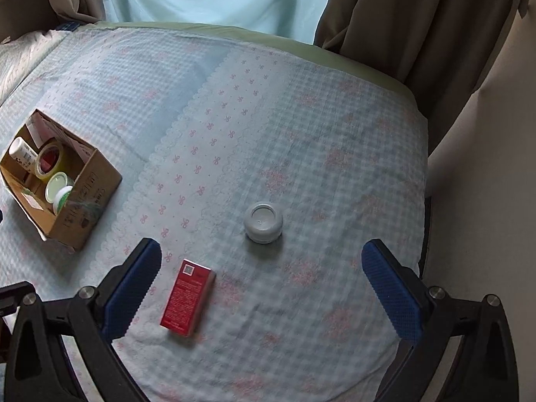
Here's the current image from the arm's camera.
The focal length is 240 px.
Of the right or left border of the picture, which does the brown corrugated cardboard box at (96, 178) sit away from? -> right
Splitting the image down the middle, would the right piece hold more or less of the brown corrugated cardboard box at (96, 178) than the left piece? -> less
